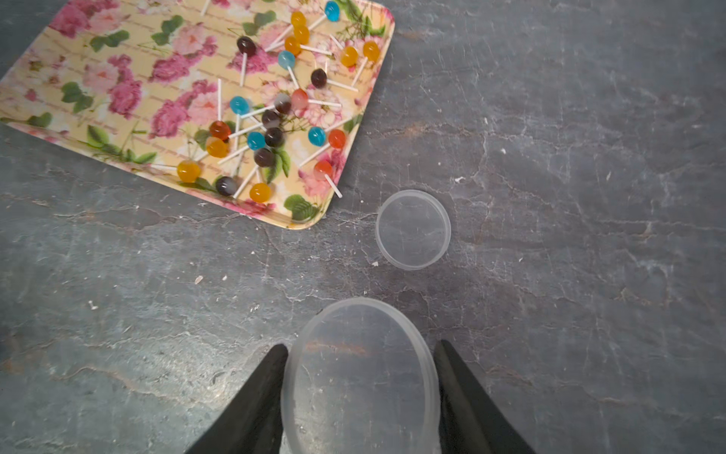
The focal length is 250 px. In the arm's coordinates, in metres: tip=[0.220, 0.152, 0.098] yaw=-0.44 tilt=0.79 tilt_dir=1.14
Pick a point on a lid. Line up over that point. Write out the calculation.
Lid: pixel (412, 223)
Spot straight below the gripper: (358, 341)
Offset right in the picture ≈ 0.040 m
Offset up in the picture ≈ 0.080 m
Picture right, in the arm's axes = (cos(yaw), sin(yaw)) = (cos(-0.44), sin(-0.44)) = (0.905, -0.426)
Picture up, in the arm's axes = (-sin(yaw), cos(yaw)) = (0.426, 0.905)
Move = offset right * picture right + offset up * picture up = 0.040 * (0.905, -0.426) + 0.080 * (0.426, 0.905) = (0.070, 0.055) m
New position = tip + move = (0.220, 0.152) + (0.070, 0.055) = (0.290, 0.207) m
Length of the move = sqrt(0.070^2 + 0.055^2) = 0.089 m
Lined up before the move (within 0.02 m)? 0.089 >= 0.02, so no
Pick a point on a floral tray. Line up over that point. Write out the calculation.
Floral tray: pixel (109, 87)
Spot straight below the gripper: (358, 341)
Offset right in the picture ≈ -0.225 m
Offset up in the picture ≈ 0.192 m
Picture right, in the arm's axes = (cos(yaw), sin(yaw)) = (cos(-0.44), sin(-0.44)) = (0.905, -0.426)
Picture up, in the arm's axes = (-sin(yaw), cos(yaw)) = (0.426, 0.905)
Move = offset right * picture right + offset up * picture up = -0.225 * (0.905, -0.426) + 0.192 * (0.426, 0.905) = (-0.122, 0.270) m
New position = tip + move = (0.220, 0.152) + (-0.122, 0.270) = (0.098, 0.422) m
Length of the move = sqrt((-0.122)^2 + 0.270^2) = 0.296 m
Lined up before the move (within 0.02 m)? 0.296 >= 0.02, so no
